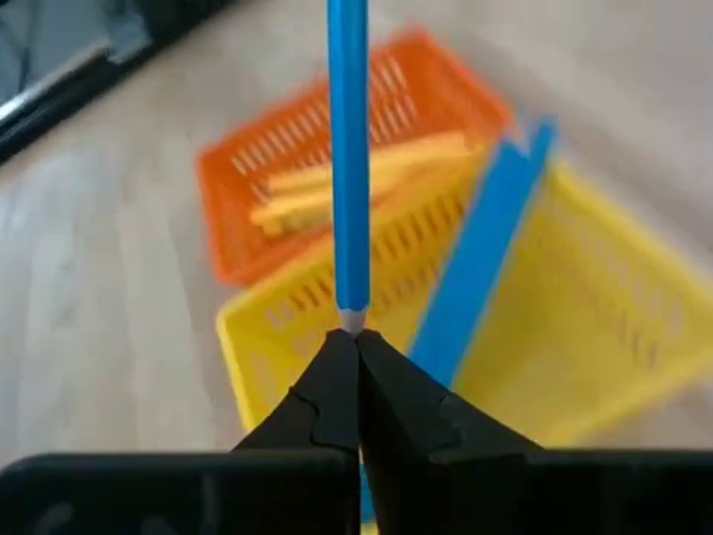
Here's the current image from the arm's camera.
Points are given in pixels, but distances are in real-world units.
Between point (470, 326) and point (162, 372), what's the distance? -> 7.4 inches
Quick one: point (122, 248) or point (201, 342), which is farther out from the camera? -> point (122, 248)
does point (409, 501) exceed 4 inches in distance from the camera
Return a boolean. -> false
